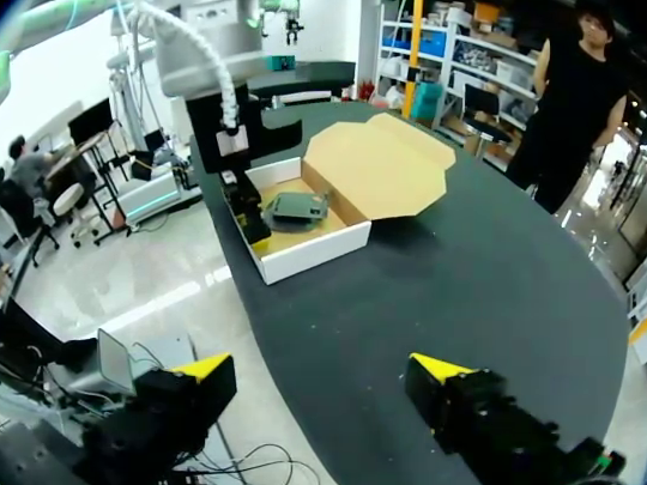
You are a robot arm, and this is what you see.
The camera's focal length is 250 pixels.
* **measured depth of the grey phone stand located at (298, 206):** 35.5 centimeters.
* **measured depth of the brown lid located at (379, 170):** 36.2 centimeters.
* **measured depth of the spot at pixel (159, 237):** 141.0 centimeters.
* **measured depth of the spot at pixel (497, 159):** 218.9 centimeters.
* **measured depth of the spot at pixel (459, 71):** 203.5 centimeters.
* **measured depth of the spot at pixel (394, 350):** 23.2 centimeters.
